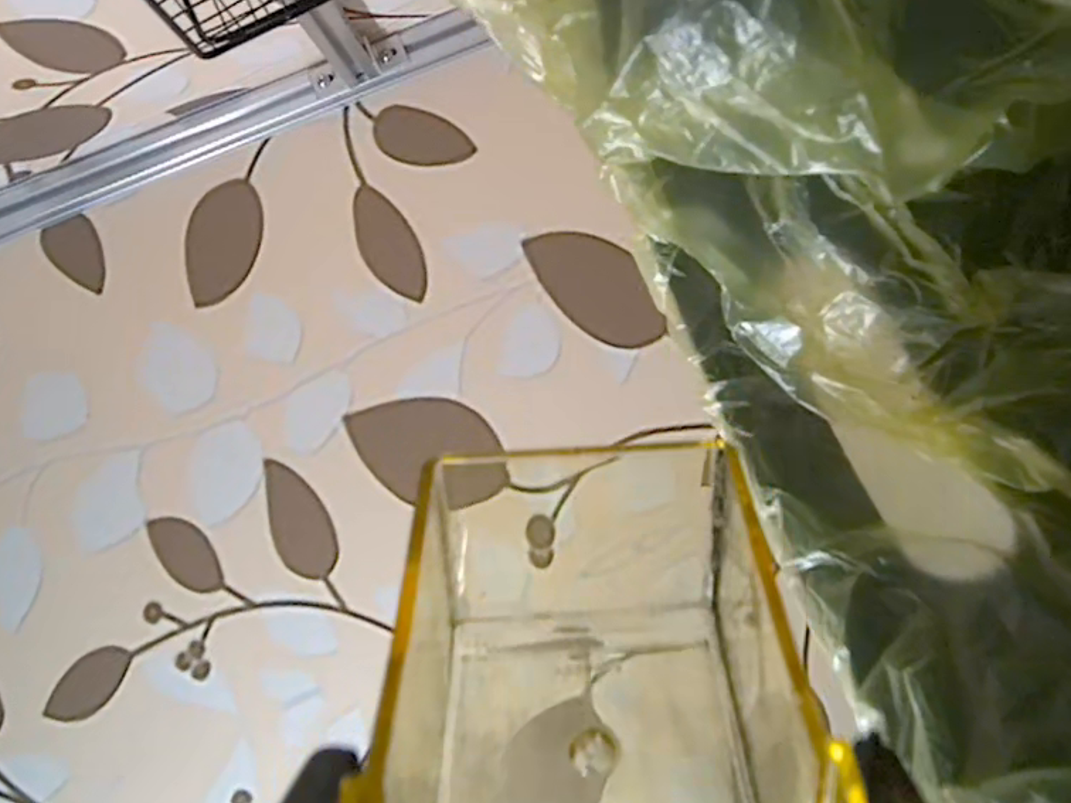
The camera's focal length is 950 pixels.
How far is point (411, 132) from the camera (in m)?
0.919
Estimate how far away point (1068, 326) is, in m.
0.195
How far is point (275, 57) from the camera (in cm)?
84.4
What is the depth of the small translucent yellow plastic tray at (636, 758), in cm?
9.1
